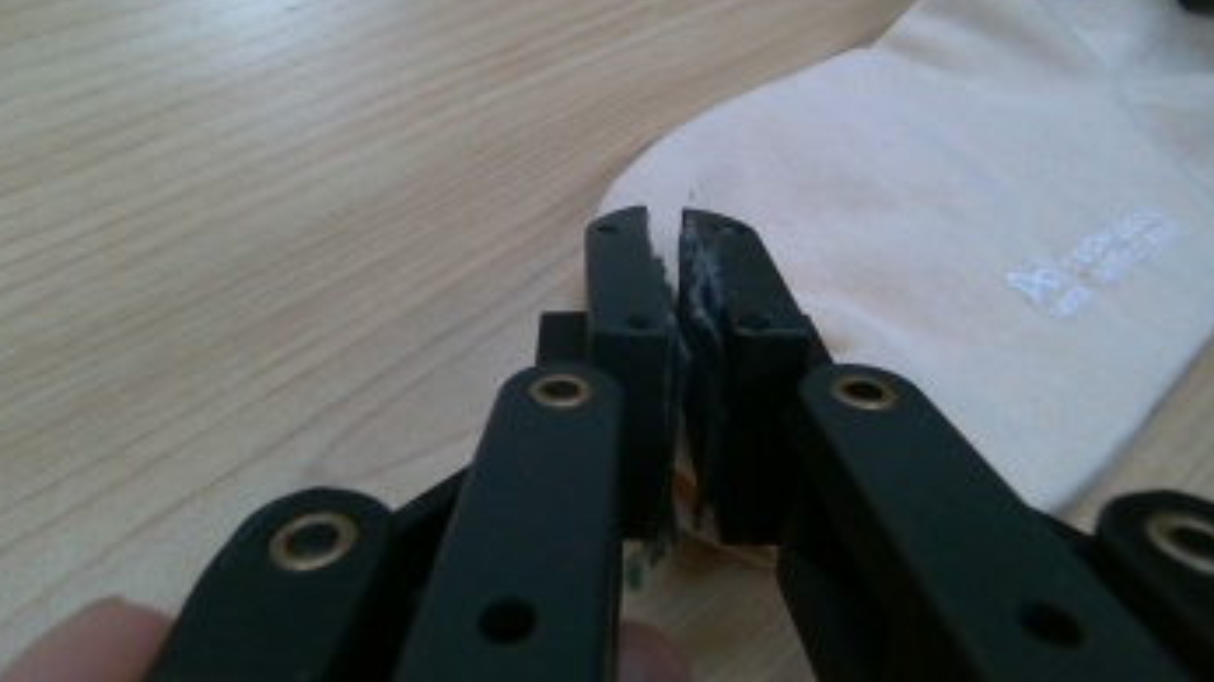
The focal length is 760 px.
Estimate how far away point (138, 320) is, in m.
0.118
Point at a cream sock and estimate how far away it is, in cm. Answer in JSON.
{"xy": [970, 232], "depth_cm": 12.7}
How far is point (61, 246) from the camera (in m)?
0.123
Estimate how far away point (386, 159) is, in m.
0.142
